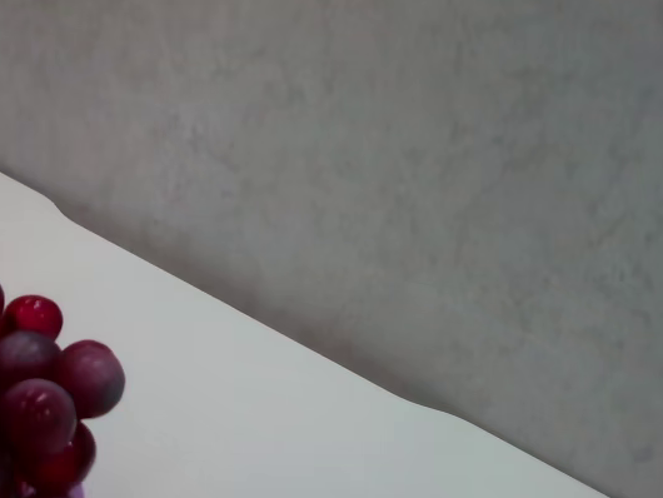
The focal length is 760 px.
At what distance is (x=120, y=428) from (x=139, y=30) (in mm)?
387

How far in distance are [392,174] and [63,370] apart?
411 mm

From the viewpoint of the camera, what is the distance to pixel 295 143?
0.616m

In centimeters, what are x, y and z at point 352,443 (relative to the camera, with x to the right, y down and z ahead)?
(1.3, 12.5, 48.3)

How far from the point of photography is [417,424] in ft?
1.824

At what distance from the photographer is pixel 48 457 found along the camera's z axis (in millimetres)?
195

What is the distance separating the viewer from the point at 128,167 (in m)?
0.679

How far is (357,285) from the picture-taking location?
0.616 m

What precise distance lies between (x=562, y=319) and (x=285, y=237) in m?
0.228

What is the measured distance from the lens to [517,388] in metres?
0.582

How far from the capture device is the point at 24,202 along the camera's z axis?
0.675 m

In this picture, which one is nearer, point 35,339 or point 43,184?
point 35,339

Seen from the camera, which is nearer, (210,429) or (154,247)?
(210,429)

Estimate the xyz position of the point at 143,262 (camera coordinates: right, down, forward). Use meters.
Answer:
(-0.161, 0.011, 0.648)

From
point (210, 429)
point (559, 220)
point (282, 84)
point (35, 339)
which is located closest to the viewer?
point (35, 339)

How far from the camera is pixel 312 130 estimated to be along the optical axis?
1.999ft

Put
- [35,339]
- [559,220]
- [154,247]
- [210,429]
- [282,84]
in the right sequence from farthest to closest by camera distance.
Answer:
[154,247], [282,84], [559,220], [210,429], [35,339]

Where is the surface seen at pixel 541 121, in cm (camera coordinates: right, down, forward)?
(14.9, -9.0, 54.6)

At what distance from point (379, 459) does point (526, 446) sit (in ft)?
0.542

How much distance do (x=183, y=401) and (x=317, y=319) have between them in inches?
8.16

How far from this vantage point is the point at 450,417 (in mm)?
596

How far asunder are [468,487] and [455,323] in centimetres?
13.9

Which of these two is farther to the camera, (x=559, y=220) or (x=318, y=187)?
(x=318, y=187)
